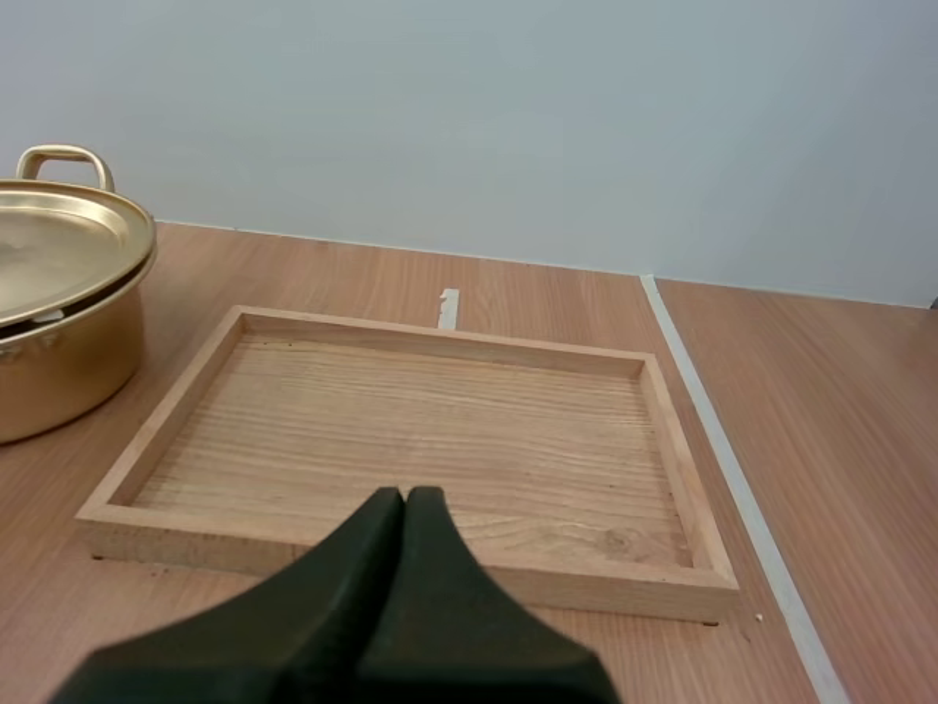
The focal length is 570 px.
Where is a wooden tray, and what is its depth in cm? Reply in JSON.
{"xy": [551, 443], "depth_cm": 30.2}
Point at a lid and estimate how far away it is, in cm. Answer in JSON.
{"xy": [69, 238], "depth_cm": 29.4}
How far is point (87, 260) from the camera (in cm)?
27.9
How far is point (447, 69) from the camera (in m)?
0.401
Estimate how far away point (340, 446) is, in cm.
28.4
